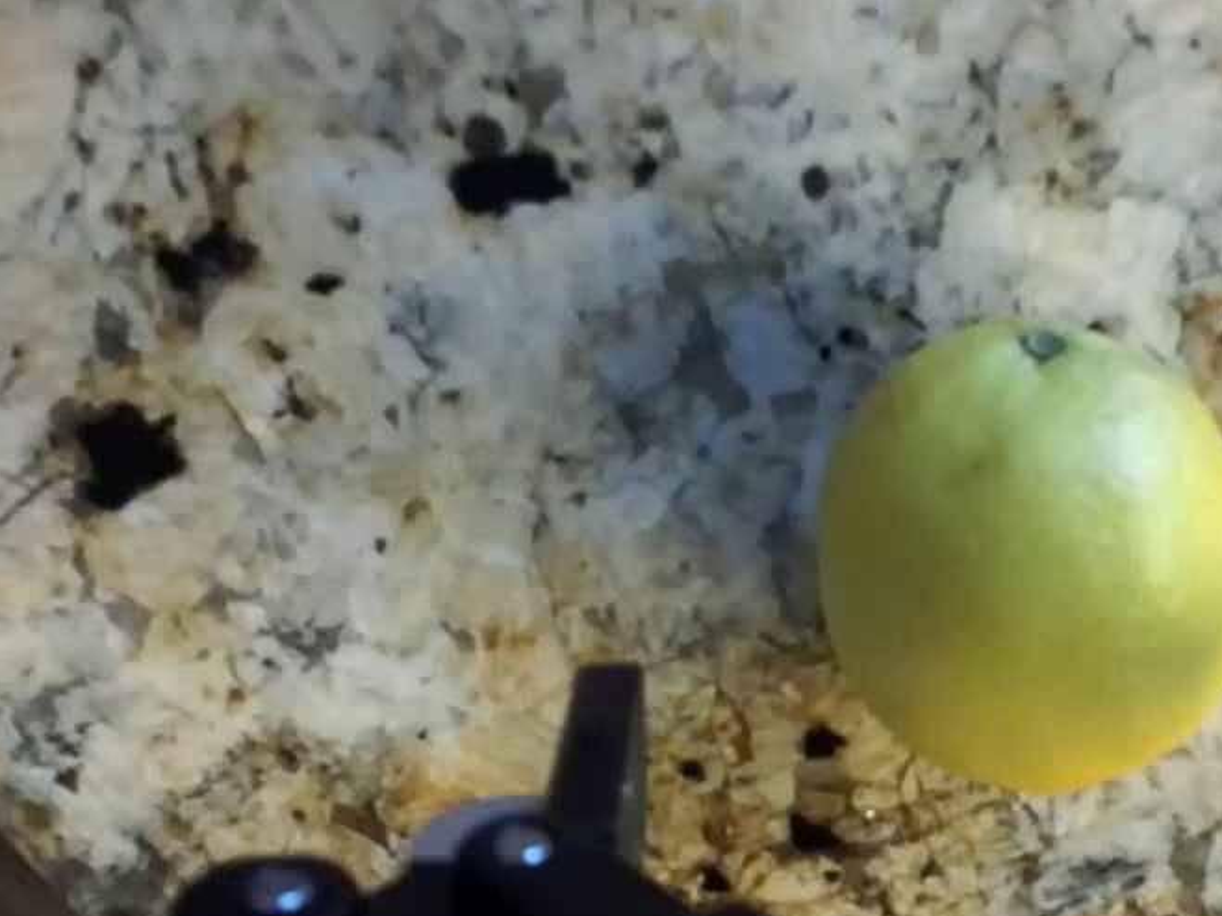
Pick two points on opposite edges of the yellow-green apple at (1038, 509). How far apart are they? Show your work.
True size ≈ 6.1 cm
Edges: (1038, 321), (1038, 794)
Apparent size = 794 - 321 = 473 px
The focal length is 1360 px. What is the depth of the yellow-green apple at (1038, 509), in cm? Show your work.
Distance = focal length × true size / apparent size = 1360 × 6.1 / 473 = 17.5 cm
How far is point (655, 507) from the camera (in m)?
0.22
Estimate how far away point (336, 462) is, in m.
0.22
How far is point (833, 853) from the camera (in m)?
0.24
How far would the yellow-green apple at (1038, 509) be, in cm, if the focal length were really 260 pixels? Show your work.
Distance = focal length × true size / apparent size = 260 × 6.1 / 473 = 3.4 cm
